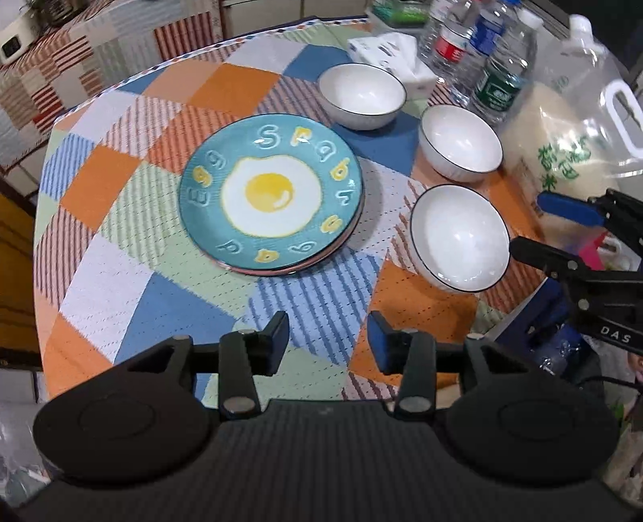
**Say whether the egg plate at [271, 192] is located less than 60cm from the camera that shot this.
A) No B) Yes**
B

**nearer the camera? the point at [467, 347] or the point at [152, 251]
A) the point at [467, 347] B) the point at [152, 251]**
A

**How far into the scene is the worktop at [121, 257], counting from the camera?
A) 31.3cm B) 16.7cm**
A

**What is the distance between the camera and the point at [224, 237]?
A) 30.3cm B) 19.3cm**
A

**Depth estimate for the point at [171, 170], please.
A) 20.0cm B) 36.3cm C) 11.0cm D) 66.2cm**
B

